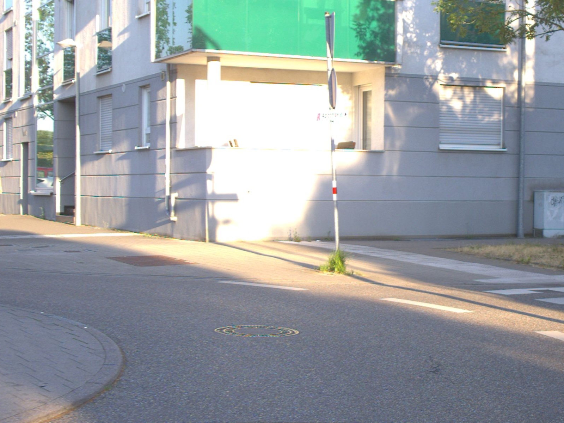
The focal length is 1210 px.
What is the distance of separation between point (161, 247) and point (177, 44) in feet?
12.7

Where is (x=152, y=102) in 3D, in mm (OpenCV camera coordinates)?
(-2831, -2358, 26303)

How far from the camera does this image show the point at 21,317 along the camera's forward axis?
41.4 feet

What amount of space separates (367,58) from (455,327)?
1168 cm

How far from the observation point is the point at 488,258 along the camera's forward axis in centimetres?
2051

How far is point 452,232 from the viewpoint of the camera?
25046mm

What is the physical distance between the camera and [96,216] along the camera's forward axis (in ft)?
98.7

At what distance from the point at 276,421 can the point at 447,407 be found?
1.30m

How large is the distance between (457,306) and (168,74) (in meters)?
12.1

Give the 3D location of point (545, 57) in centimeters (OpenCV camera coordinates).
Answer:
(570, -332, 2612)

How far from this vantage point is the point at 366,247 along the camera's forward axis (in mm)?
23606

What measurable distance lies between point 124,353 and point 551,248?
1451 centimetres

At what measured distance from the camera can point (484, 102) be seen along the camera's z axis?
25.5 metres

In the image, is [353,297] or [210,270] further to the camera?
[210,270]

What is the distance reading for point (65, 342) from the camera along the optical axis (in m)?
10.9

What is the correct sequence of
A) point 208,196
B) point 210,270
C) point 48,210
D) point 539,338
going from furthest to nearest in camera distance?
1. point 48,210
2. point 208,196
3. point 210,270
4. point 539,338

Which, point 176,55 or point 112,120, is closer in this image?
point 176,55

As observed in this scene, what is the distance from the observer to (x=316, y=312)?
536 inches

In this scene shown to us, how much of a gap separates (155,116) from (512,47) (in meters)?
8.46

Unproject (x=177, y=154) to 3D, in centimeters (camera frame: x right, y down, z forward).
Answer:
(-209, -113, 2428)

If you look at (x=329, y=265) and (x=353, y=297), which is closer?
(x=353, y=297)

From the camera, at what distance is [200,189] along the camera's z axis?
2326 cm

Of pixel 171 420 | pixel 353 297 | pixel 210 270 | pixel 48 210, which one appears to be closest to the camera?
pixel 171 420
